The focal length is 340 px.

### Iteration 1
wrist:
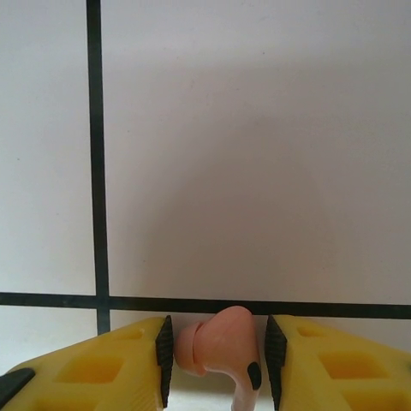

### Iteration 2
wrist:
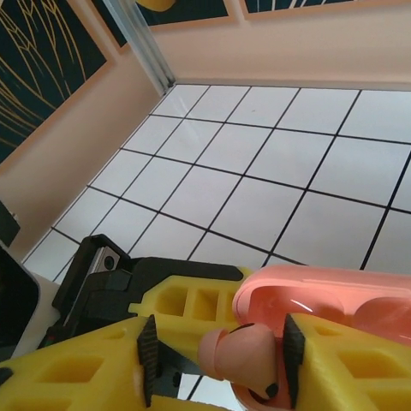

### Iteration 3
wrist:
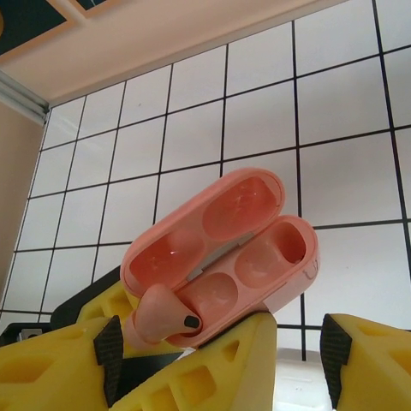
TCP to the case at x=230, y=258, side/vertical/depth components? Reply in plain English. 0.4 cm right, 0.7 cm up and 2.7 cm forward to reach the case at x=230, y=258.
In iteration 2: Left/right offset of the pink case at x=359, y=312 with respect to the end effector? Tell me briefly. Roughly 3.5 cm right for the pink case at x=359, y=312.
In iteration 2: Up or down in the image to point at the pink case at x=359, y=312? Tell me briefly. Needs to go up.
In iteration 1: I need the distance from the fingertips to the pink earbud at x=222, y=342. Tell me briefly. 0.8 cm from the fingertips.
